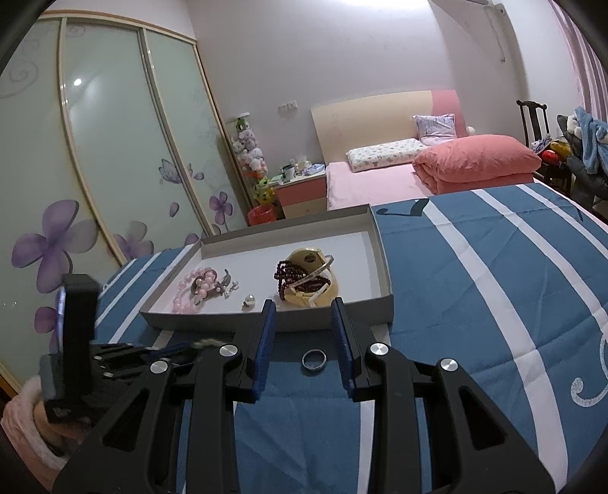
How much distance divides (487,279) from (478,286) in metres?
0.017

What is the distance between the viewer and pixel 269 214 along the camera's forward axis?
200.5 centimetres

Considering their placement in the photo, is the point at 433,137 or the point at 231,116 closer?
the point at 433,137

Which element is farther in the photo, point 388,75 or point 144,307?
point 388,75

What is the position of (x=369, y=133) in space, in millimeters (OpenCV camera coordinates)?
(581, -1005, 1869)

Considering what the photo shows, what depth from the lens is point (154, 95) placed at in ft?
3.663

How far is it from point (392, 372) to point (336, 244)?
0.898 ft

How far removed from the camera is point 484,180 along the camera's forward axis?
0.839 meters

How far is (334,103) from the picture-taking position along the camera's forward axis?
182.6 cm

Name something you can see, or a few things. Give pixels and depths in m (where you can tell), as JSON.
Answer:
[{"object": "yellow band", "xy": [323, 298]}, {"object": "dark red bead string", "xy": [300, 276]}, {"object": "pink bead bracelet", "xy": [188, 293]}, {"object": "grey tray", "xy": [291, 322], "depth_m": 0.206}, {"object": "metal ring", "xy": [314, 360]}]

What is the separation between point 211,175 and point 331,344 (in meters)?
1.899

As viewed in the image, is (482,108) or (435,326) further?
(482,108)

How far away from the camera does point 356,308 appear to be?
18.7 cm

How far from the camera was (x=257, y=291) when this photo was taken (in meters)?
0.291

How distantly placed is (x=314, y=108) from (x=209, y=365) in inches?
86.51

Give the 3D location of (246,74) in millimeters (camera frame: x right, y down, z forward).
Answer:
(-546, -1631, 1741)

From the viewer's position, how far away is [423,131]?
1686 mm

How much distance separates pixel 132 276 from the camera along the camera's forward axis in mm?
476
